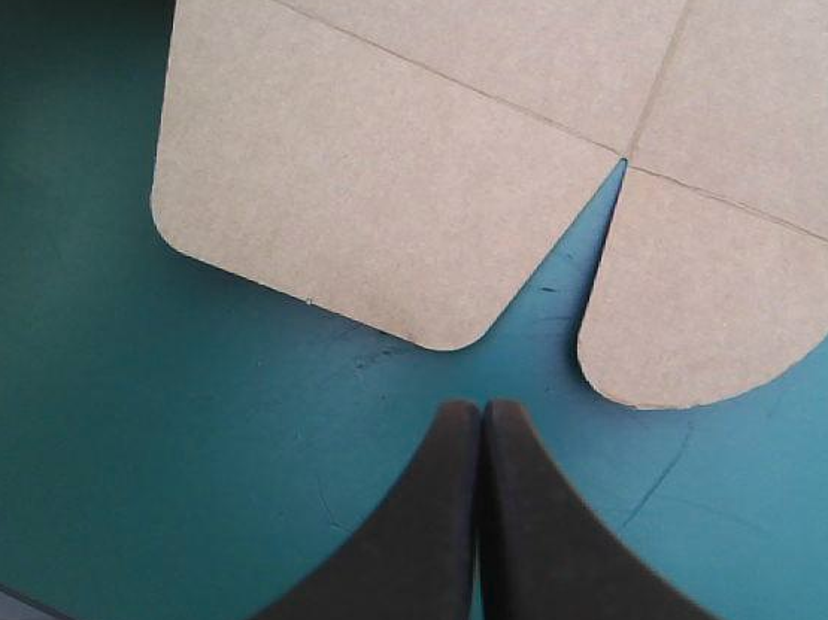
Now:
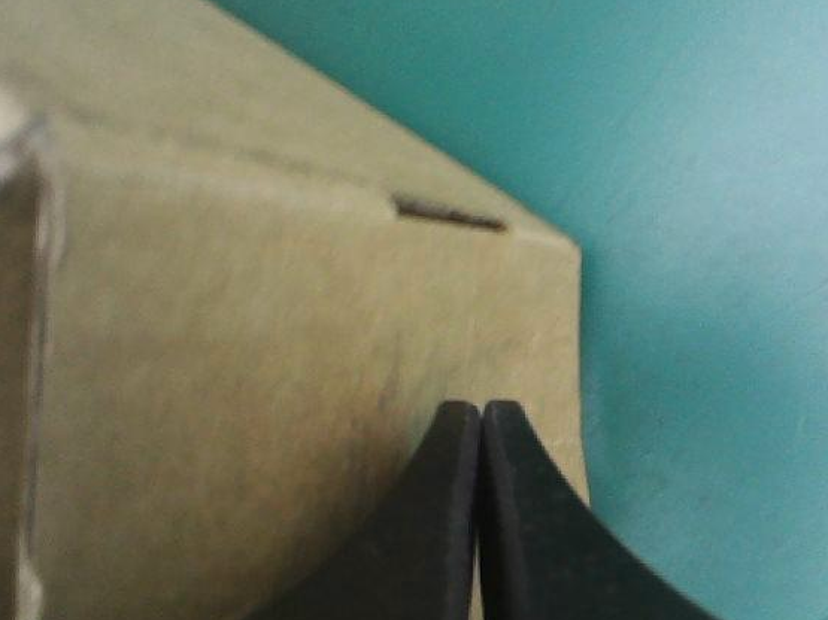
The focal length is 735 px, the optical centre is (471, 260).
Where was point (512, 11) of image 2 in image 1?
out of view
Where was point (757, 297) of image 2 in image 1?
out of view
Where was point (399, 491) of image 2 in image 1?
on the gripper
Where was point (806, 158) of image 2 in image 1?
out of view
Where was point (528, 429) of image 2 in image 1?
on the gripper
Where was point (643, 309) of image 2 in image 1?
out of view
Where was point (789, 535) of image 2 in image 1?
out of view
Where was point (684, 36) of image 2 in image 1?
out of view
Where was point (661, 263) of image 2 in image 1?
out of view
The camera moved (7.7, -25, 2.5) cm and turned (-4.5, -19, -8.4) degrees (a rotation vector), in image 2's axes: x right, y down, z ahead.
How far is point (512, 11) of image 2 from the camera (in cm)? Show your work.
Same point in image 1: out of view, so can't triangulate
Depth: about 26.5 cm
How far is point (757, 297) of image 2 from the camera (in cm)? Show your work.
Same point in image 1: out of view, so can't triangulate
Depth: about 23.3 cm
